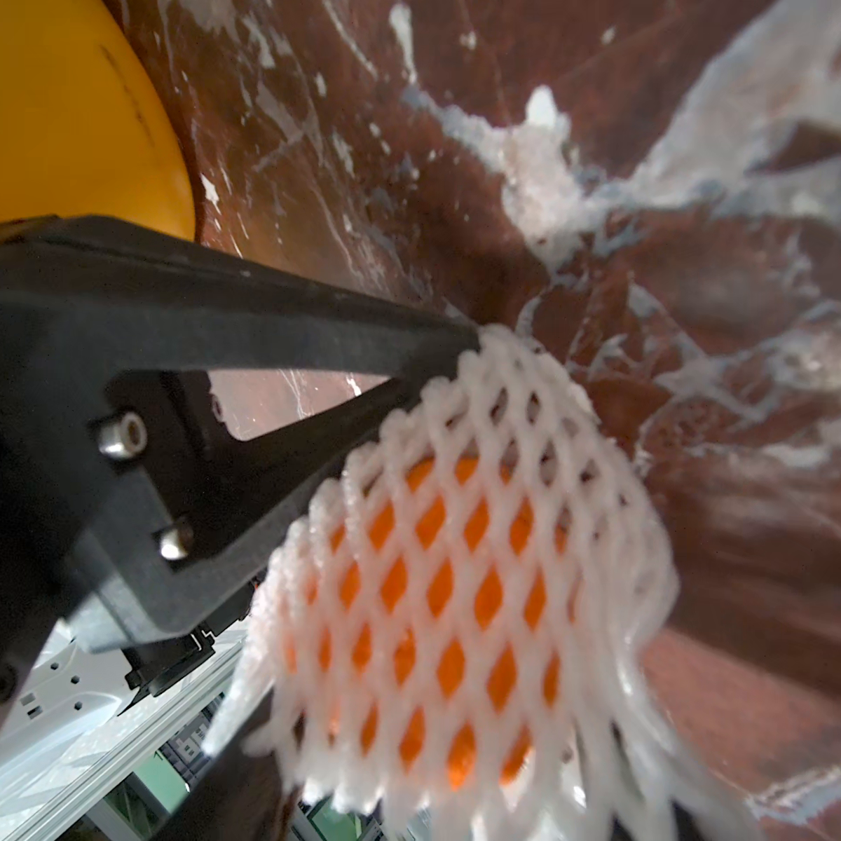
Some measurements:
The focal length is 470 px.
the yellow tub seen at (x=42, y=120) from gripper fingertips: 6.4 in
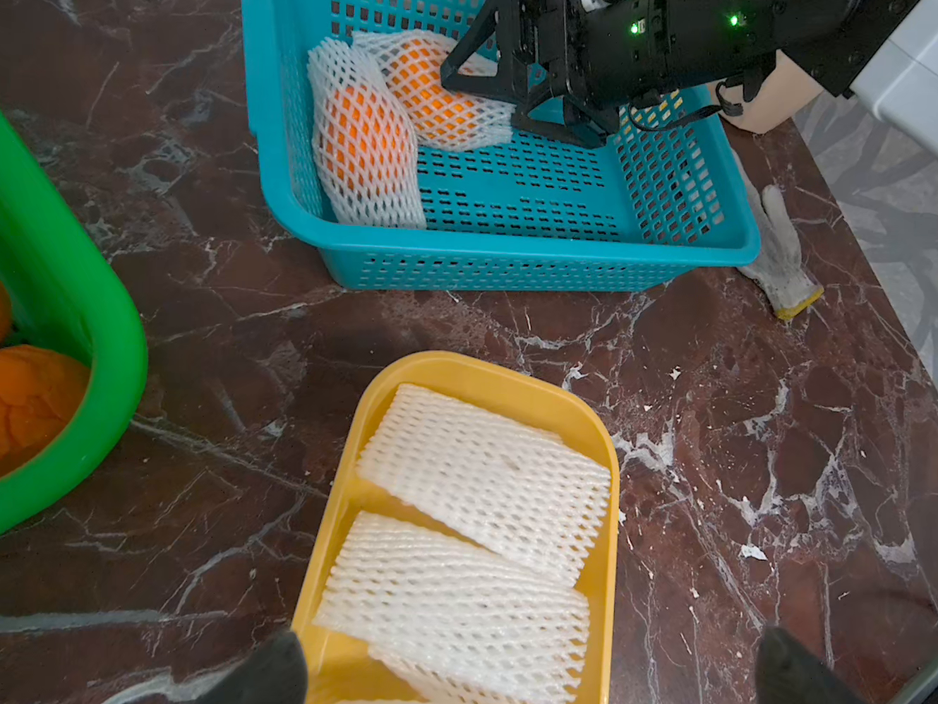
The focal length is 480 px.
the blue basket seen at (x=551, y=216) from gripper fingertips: 15.7 in
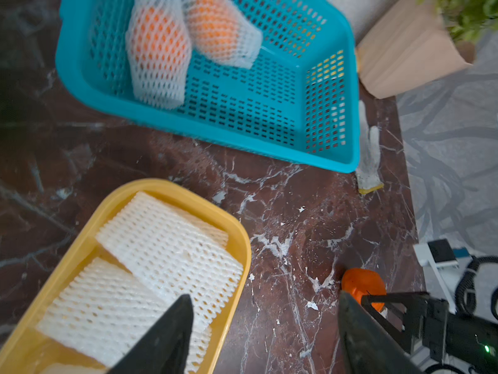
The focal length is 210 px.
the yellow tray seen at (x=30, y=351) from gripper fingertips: 8.4 in
